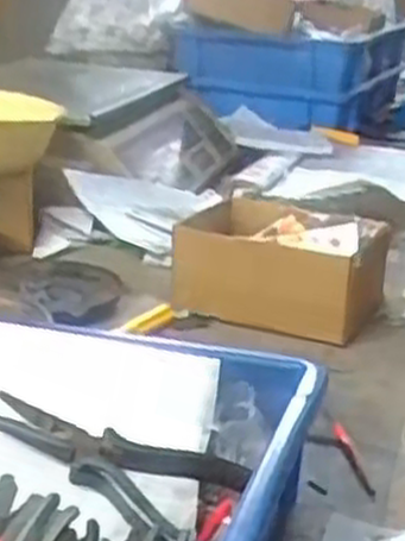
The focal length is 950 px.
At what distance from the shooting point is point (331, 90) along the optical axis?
1.377 m

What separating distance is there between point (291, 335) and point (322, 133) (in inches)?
24.61

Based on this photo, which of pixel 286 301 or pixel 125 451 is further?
pixel 286 301

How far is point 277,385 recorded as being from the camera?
1.669 feet

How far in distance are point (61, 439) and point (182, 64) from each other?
1025 mm

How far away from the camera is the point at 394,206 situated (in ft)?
2.538

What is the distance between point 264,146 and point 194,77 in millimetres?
251

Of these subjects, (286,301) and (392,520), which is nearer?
(392,520)

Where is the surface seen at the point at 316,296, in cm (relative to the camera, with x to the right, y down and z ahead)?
(8.6, 2.0, 71.7)

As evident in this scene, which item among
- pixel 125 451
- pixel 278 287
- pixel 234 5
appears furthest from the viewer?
pixel 234 5

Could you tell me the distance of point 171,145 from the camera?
110.3 cm

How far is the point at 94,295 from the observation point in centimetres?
77.9

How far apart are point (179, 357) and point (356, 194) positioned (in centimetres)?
31.0

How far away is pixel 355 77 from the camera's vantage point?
138.1 centimetres

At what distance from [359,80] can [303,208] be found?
2.166ft

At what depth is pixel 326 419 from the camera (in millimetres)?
597

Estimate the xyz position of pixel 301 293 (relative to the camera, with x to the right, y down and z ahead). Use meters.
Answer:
(0.075, 0.017, 0.717)

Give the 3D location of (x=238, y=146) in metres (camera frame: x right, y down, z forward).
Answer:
(0.046, -0.152, 1.212)

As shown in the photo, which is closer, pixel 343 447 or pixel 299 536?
pixel 299 536

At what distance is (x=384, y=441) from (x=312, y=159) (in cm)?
68.2

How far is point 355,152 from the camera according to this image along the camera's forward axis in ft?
4.169

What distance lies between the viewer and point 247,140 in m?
1.225

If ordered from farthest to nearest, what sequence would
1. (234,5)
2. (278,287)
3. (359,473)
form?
(234,5) > (278,287) > (359,473)
